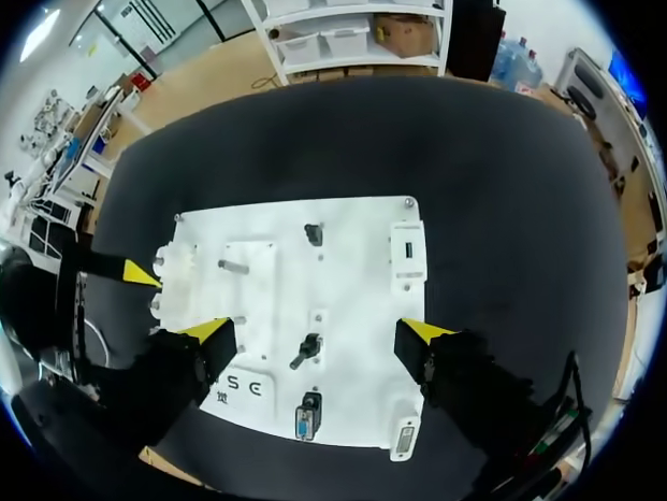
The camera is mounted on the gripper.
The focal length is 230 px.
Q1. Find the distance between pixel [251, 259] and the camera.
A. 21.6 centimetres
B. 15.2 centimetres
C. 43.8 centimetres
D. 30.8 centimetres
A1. A. 21.6 centimetres

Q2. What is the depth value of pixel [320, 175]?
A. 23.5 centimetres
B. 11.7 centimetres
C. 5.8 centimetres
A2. A. 23.5 centimetres

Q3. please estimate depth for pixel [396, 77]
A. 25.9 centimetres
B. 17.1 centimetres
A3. A. 25.9 centimetres

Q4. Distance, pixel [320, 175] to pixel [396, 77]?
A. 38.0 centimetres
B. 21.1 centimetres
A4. B. 21.1 centimetres

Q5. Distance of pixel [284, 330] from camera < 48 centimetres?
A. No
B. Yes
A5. B. Yes

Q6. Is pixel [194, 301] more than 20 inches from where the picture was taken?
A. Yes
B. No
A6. B. No

